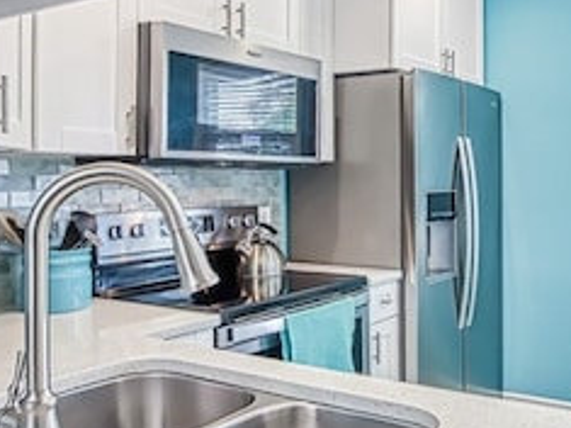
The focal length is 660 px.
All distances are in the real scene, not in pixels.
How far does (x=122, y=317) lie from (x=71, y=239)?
440mm

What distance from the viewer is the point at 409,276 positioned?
277cm

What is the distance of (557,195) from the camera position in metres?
3.40

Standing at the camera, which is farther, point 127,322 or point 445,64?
point 445,64

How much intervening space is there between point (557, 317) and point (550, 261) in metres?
0.31

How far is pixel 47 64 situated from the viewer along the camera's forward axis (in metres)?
2.05

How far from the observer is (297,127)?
2.77m

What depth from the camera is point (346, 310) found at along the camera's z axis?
2.44 m

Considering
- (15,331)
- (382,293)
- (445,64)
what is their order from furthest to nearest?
(445,64), (382,293), (15,331)

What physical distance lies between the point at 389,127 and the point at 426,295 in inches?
29.7

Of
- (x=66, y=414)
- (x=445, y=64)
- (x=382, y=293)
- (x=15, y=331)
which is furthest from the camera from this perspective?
(x=445, y=64)

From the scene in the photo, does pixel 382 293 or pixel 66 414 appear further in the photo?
pixel 382 293

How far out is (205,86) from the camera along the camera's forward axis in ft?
7.80

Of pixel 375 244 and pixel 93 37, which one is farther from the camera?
pixel 375 244

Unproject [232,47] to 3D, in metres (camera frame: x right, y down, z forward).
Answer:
(-0.16, -0.60, 2.47)

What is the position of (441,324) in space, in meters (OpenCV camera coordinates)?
(0.73, 0.51, 2.92)

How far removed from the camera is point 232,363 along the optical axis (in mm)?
1478

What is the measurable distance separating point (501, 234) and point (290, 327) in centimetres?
180

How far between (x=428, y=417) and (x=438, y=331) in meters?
1.88

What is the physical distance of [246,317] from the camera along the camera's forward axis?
2.14 metres

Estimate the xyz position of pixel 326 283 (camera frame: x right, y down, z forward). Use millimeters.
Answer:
(181, 267, 2545)

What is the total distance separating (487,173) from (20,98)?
222 centimetres

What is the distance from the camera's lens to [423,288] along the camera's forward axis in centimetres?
281
